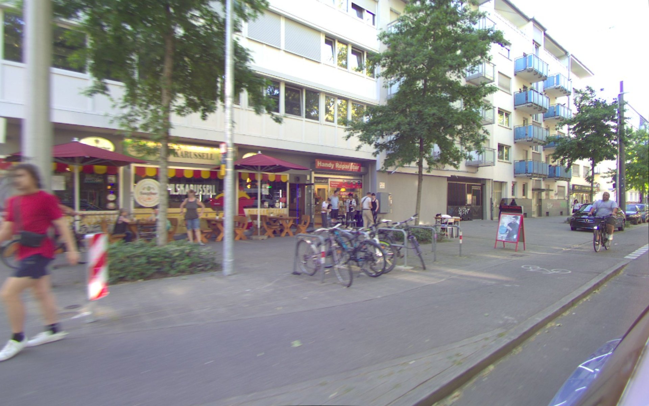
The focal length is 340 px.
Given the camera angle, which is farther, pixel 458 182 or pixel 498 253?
pixel 458 182

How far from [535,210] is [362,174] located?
21067 mm

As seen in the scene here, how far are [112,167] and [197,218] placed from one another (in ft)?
11.1

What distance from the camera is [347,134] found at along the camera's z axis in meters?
13.2

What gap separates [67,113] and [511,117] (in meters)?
29.5

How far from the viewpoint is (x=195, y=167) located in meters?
12.7

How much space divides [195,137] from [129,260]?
6.15 meters

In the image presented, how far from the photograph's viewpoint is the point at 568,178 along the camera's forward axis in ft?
118

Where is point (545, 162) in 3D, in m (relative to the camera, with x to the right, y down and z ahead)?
(18.96, -2.97, 28.20)

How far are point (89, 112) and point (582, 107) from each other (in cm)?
2999

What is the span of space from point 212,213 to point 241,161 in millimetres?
3450

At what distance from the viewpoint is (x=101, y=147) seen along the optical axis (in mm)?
10625

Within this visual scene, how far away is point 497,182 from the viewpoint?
26604mm

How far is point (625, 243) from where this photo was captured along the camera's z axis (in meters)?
12.4

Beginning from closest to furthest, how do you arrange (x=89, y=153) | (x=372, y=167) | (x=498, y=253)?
(x=89, y=153) < (x=498, y=253) < (x=372, y=167)

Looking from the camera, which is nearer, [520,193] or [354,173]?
[354,173]

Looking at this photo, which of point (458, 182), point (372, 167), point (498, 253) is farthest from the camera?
point (458, 182)

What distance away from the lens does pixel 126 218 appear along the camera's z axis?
996 centimetres

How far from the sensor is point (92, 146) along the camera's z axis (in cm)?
1054

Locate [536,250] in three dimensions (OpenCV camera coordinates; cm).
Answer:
(658, 151, 1022)

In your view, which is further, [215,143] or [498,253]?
[215,143]

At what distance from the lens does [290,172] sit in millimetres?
15291

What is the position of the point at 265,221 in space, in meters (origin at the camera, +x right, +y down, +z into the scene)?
(-2.10, 0.81, 12.85)
